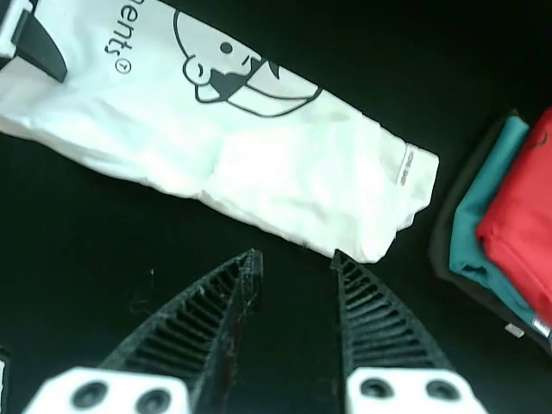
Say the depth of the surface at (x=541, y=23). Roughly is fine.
About 36 centimetres.

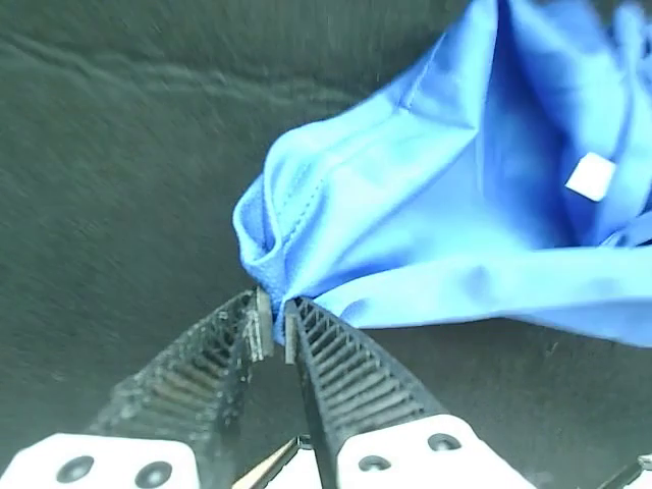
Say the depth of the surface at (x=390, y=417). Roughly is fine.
About 9 centimetres.

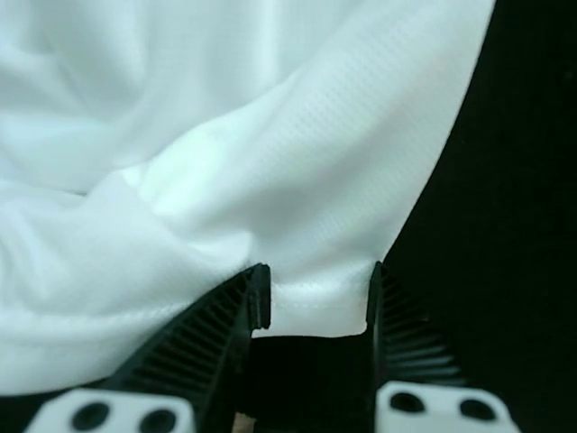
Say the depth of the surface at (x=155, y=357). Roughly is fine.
About 9 centimetres.

